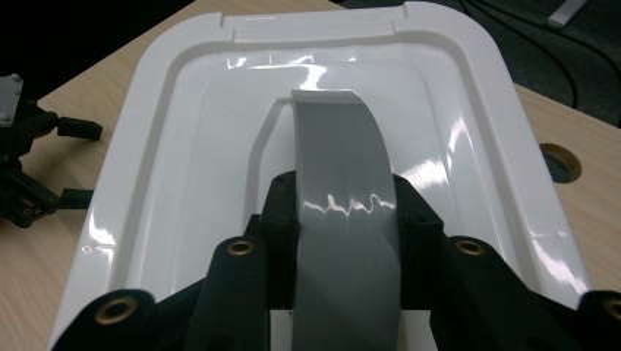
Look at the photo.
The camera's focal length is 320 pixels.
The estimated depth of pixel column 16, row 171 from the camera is 288 mm.
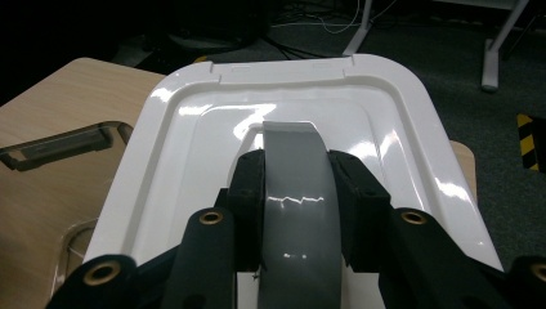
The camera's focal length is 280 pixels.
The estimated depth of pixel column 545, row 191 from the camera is 1068 mm.
